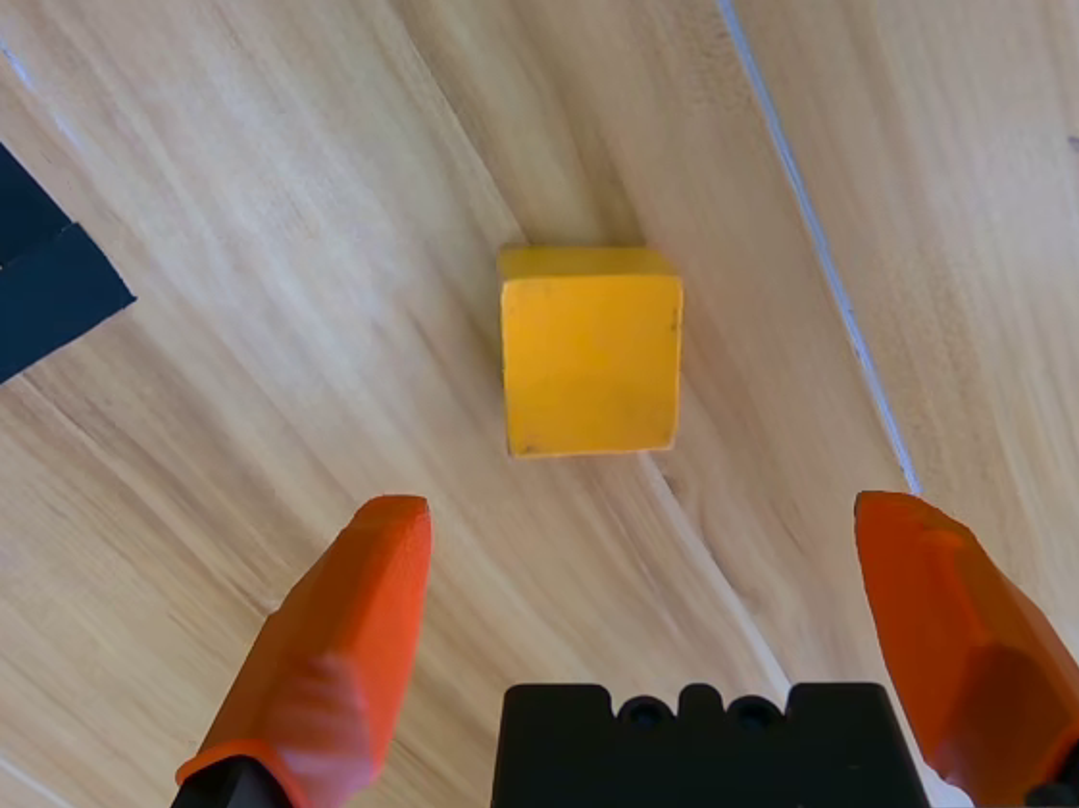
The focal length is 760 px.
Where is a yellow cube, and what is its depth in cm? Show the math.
Pixel: (591, 316)
Edge pixels: (504, 351), (679, 351)
Size in the image = 679 - 504 = 175 px
Physical size ~ 3.8 cm
Depth = focal length * physical size / size in the image = 760 * 3.8 / 175 = 16.5 cm
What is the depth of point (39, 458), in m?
0.191
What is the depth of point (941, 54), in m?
0.184
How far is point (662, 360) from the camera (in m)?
0.166
